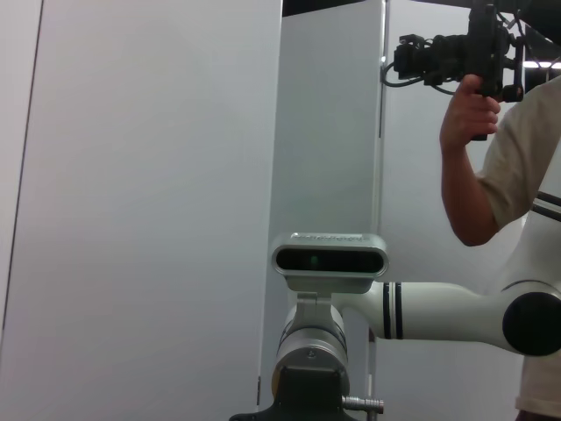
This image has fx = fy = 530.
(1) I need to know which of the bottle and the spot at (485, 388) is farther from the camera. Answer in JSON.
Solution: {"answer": null}
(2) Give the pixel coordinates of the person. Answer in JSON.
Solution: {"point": [516, 174]}
